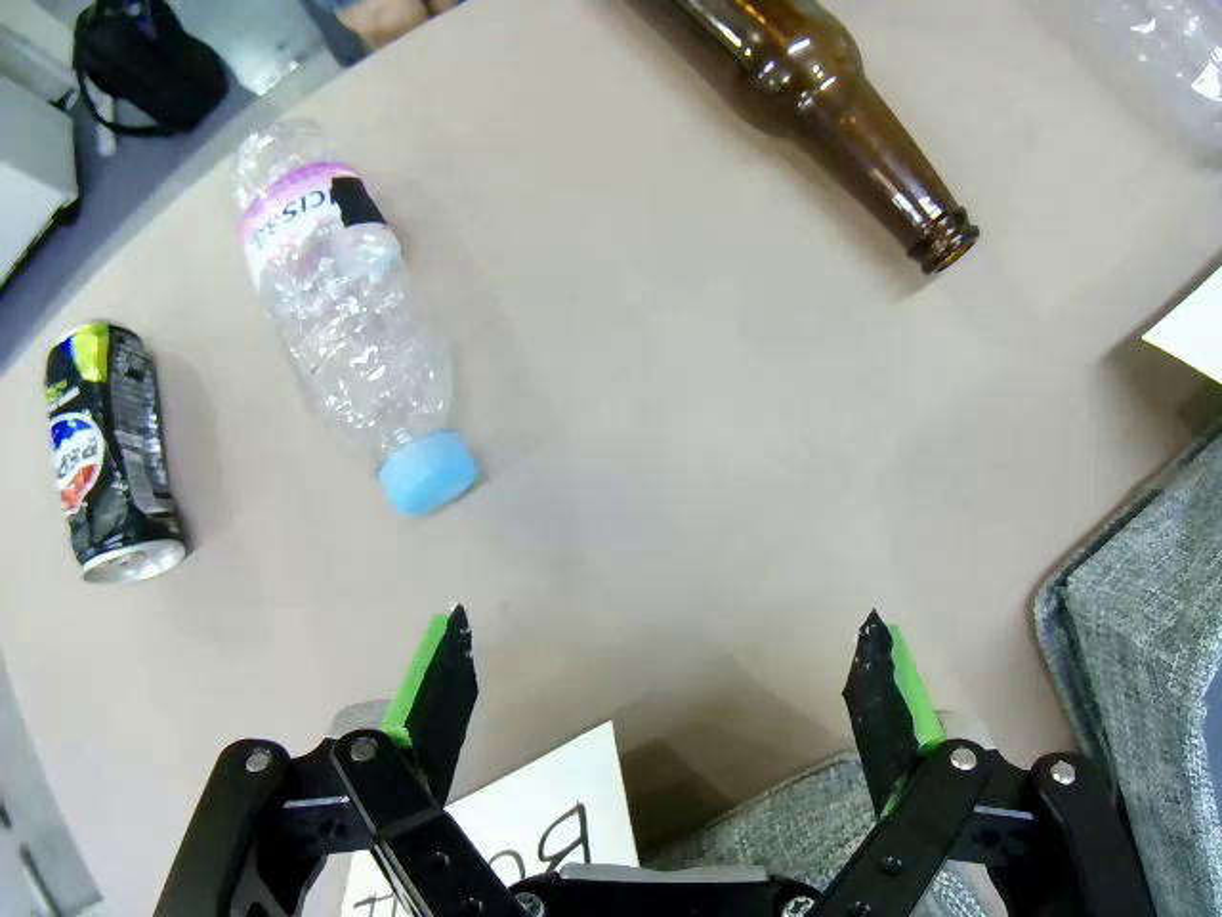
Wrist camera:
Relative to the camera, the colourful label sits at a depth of 24 cm.
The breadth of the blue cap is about 3 cm.
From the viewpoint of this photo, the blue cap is 22 cm away.
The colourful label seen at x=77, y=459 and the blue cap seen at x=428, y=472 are 17 cm apart.
